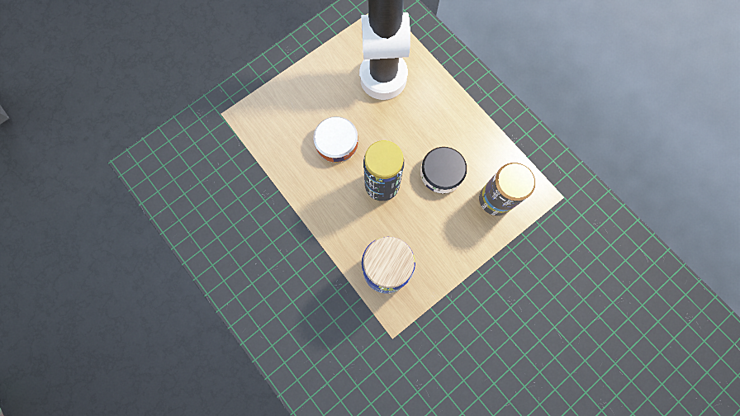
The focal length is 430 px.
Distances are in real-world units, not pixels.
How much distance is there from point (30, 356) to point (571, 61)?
6.441ft

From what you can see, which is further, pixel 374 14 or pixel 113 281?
pixel 113 281

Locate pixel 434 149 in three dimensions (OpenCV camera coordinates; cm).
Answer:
(12.1, -11.0, 81.1)

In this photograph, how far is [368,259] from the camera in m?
0.663

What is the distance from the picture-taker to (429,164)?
0.802 meters

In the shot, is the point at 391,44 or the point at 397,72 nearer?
the point at 391,44

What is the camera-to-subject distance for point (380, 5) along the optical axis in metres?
0.652

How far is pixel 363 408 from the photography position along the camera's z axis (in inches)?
29.03

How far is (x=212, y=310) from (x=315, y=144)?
1.006 m

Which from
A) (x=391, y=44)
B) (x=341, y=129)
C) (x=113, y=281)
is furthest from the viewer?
(x=113, y=281)

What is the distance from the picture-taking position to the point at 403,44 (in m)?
0.720

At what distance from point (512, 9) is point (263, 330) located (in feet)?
3.085

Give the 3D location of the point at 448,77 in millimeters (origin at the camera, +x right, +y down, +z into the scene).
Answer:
(162, -270, 884)

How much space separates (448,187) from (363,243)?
0.189 metres

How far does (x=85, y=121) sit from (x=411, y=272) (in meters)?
1.687

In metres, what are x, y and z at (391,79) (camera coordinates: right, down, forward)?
(0.043, -0.252, 0.841)

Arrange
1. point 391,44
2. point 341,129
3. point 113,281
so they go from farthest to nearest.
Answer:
point 113,281 > point 341,129 > point 391,44

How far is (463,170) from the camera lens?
79.9cm

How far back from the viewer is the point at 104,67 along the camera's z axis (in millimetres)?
1796

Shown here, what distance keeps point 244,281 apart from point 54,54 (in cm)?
169.8

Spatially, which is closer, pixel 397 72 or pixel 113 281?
pixel 397 72

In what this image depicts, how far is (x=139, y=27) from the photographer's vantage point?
1.840m

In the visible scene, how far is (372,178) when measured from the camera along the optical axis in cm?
70.0
